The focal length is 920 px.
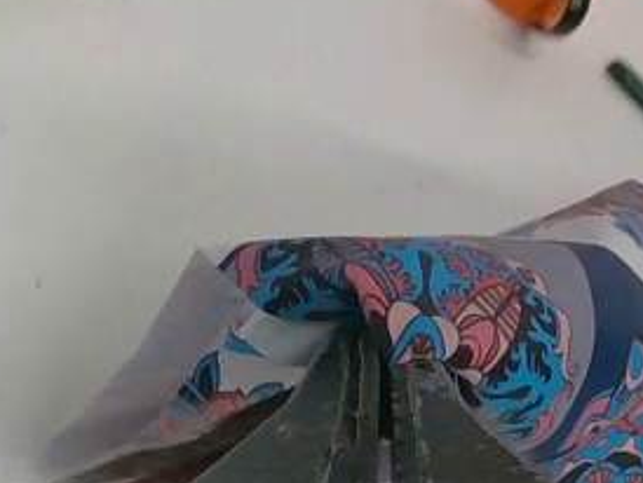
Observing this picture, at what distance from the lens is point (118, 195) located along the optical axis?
1.717ft

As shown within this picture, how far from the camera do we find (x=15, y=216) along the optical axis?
1.650 ft

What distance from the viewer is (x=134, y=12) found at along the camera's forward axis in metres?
0.567

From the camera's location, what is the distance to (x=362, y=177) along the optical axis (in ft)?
1.882

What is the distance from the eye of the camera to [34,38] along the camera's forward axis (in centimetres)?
54.2

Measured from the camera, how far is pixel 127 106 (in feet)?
1.784

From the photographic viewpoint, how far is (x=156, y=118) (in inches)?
21.53

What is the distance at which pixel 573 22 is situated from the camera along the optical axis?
1.944ft

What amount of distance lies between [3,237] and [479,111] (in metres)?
0.312

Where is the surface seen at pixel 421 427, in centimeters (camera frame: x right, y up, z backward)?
(1.1, -2.0, -9.9)

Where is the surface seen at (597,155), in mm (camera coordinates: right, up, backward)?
(194, 60, -635)

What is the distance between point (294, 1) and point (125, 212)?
0.188 meters

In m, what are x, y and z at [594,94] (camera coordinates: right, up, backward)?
(0.199, 0.106, -0.655)

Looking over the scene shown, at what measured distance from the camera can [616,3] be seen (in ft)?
2.278
